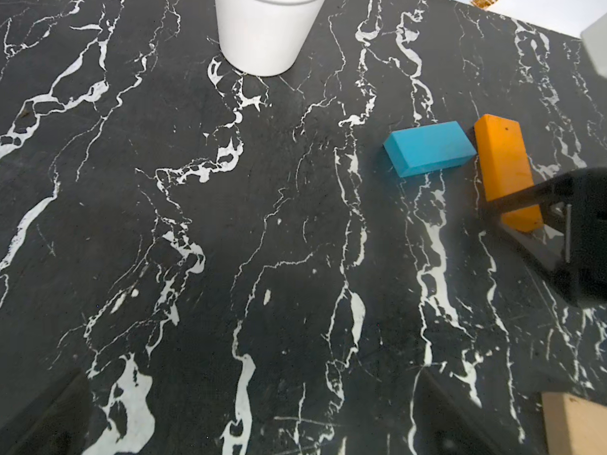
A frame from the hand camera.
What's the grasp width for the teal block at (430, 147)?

About 1.3in across.

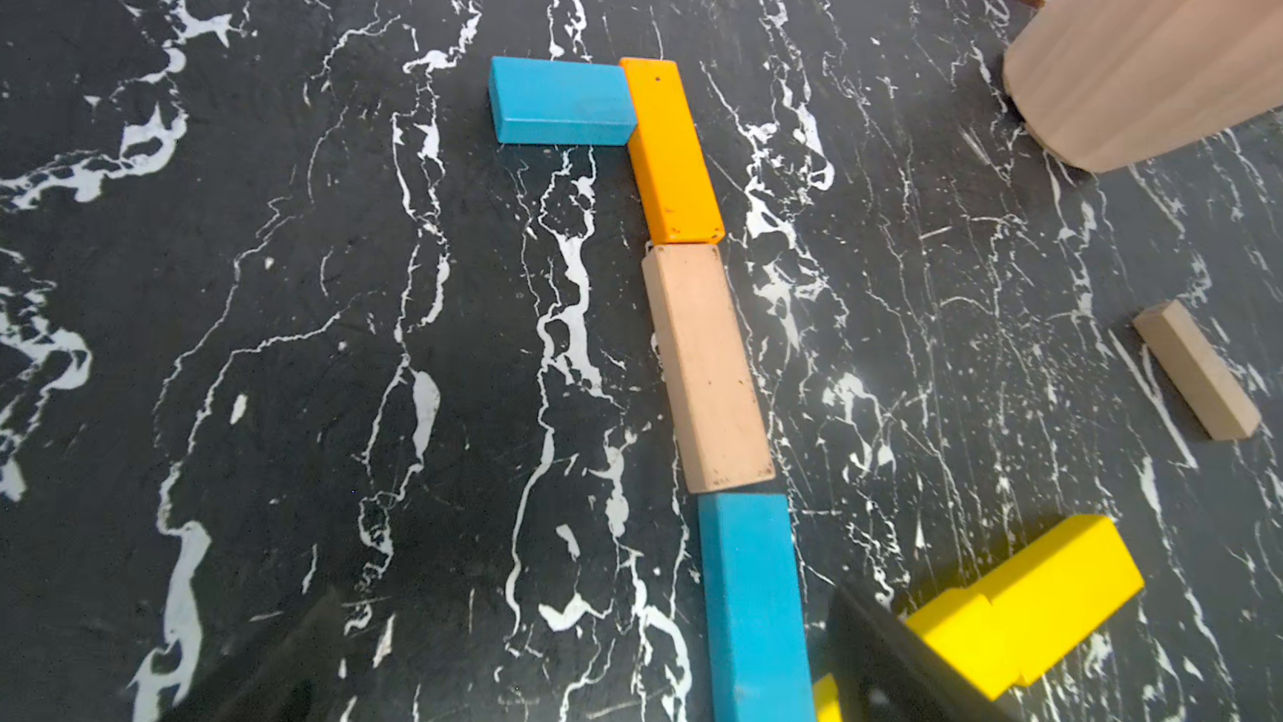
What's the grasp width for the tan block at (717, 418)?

About 1.3in across.

